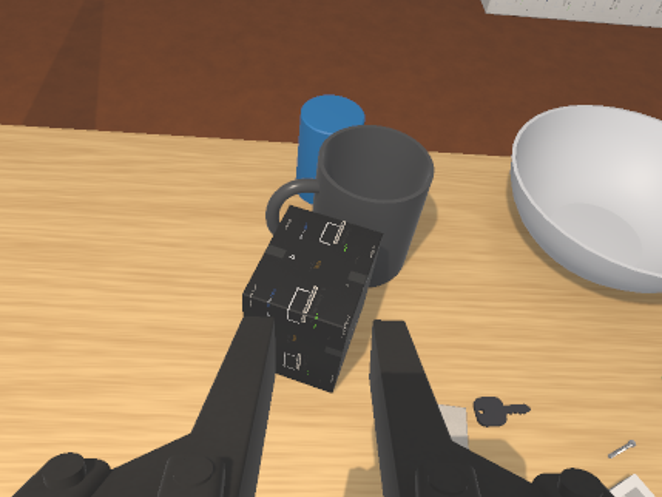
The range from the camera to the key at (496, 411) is 365 mm.
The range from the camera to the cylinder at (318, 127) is 422 mm.
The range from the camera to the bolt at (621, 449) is 356 mm.
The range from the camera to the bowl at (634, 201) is 509 mm.
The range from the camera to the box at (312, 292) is 314 mm.
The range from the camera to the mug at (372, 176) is 440 mm.
